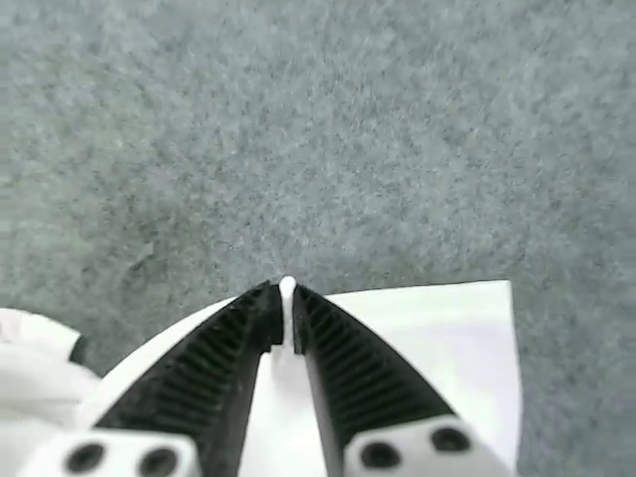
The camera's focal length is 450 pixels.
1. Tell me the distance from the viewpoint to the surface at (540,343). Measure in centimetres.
19.2
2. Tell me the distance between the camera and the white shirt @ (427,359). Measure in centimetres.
18.7
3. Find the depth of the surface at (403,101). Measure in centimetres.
18.5
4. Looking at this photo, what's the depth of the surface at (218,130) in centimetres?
18.4
